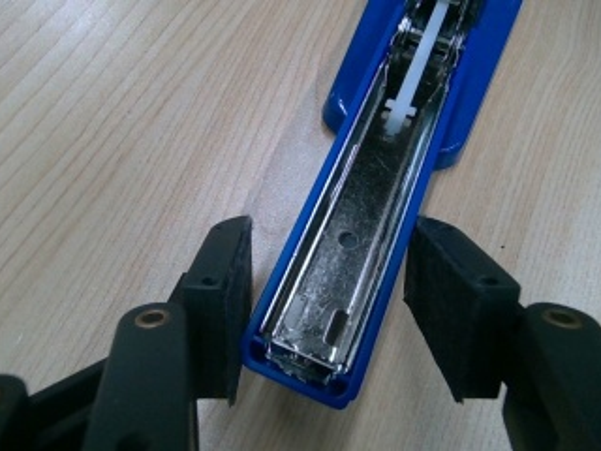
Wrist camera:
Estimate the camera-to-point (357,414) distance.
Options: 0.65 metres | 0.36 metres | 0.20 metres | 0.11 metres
0.11 metres

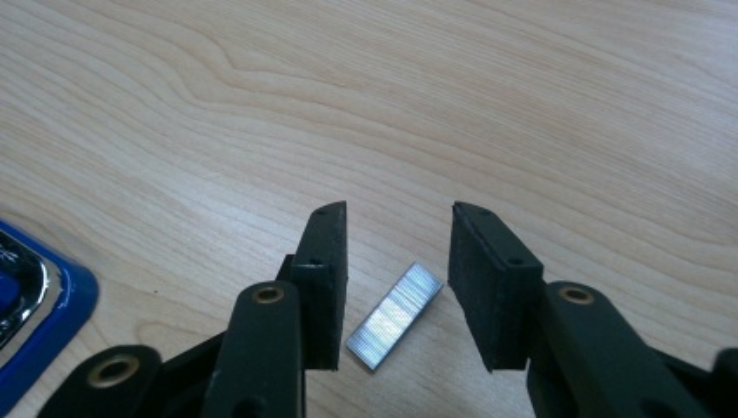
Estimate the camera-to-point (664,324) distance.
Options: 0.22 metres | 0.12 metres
0.12 metres

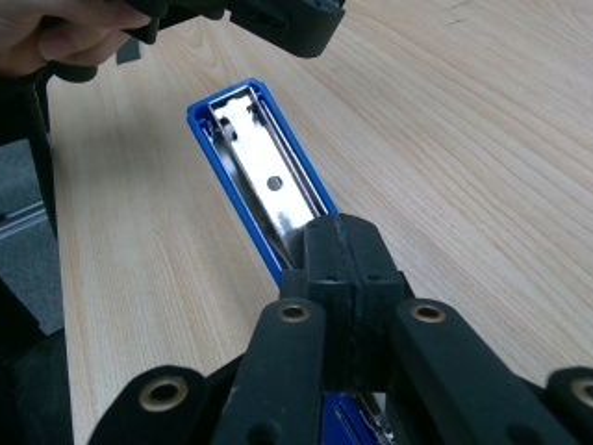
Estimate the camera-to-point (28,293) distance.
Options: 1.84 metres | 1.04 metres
1.04 metres

